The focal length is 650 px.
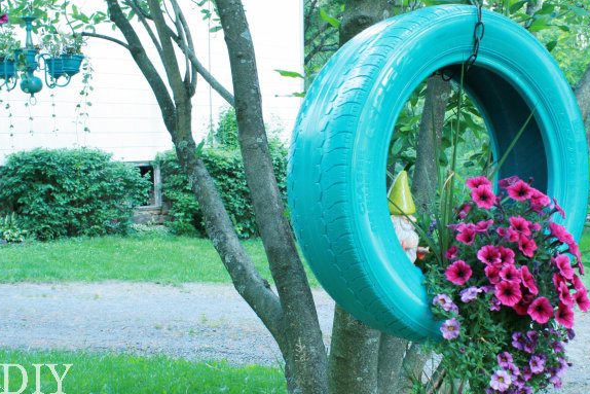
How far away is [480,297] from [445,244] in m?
0.18

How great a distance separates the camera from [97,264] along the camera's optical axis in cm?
842

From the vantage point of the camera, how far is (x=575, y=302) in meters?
1.67

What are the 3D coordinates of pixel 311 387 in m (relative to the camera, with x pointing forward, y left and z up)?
(2.70, -0.07, -0.79)

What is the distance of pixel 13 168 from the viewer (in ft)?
32.0

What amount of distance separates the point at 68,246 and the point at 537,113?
8.48m

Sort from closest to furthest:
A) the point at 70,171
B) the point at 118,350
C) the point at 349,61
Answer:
1. the point at 349,61
2. the point at 118,350
3. the point at 70,171

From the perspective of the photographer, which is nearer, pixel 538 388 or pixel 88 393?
pixel 538 388

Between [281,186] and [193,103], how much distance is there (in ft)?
7.11

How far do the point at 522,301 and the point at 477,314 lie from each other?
0.12m

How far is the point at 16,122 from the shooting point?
10.0m

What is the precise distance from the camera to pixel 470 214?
1778mm

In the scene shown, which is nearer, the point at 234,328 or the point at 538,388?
the point at 538,388

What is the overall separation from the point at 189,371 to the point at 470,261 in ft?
9.95

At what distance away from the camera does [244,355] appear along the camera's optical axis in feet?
17.3

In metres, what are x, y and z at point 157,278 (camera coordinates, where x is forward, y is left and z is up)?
(7.98, 1.67, -0.99)

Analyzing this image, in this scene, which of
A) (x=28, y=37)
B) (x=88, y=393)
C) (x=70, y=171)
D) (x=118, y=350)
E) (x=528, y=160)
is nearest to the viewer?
(x=528, y=160)

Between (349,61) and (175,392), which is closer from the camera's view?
(349,61)

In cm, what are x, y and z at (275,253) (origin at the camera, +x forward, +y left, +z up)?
(259, 8, -23)

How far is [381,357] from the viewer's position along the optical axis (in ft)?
8.49

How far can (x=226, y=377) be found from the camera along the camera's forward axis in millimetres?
4157

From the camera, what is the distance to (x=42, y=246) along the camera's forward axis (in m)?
9.35

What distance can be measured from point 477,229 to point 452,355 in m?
0.32
